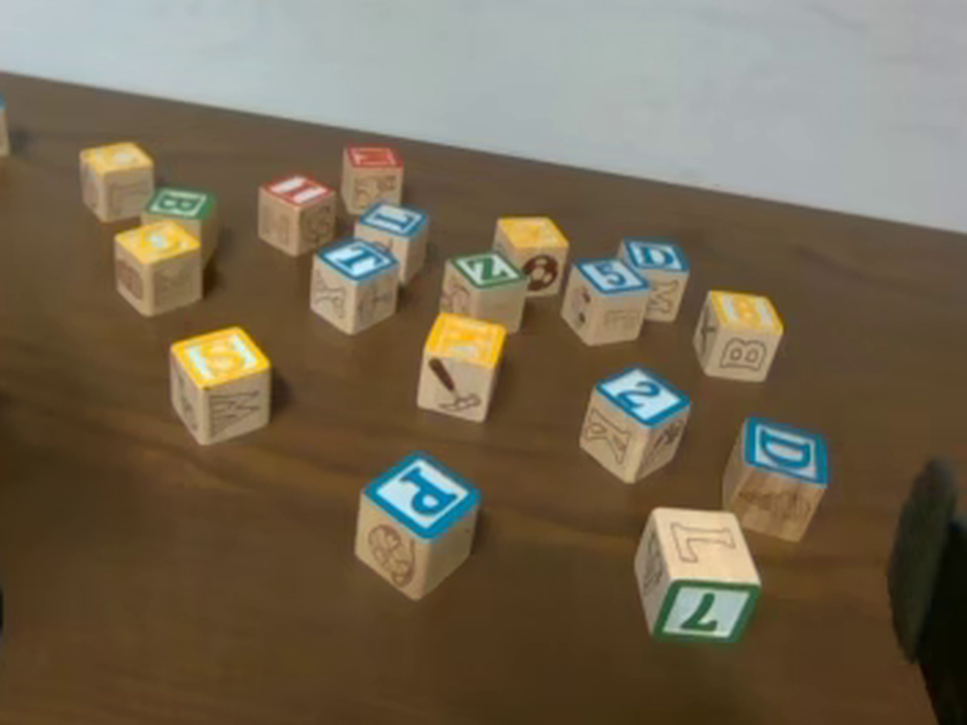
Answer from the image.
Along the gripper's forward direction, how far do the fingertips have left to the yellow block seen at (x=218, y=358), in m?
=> 0.229
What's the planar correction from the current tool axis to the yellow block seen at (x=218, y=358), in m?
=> left: 0.087 / down: 0.101
